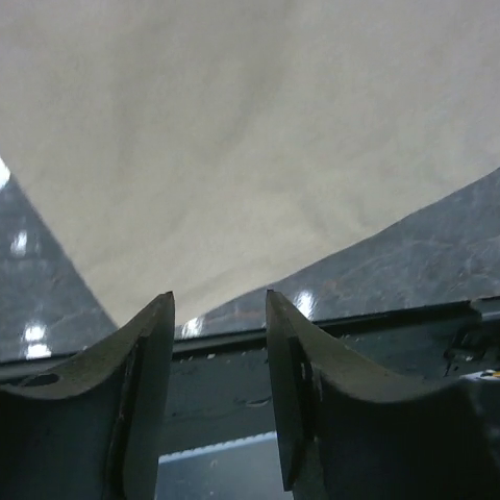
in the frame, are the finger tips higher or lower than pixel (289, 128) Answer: In the frame, the finger tips appear lower than pixel (289, 128).
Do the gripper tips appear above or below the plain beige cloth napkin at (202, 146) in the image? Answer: The gripper tips appear below the plain beige cloth napkin at (202, 146) in the image.
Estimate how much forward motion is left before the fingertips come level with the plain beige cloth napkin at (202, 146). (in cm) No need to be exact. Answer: 13 cm ahead.
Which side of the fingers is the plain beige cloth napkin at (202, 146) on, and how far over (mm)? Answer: Around 11 mm to the left.
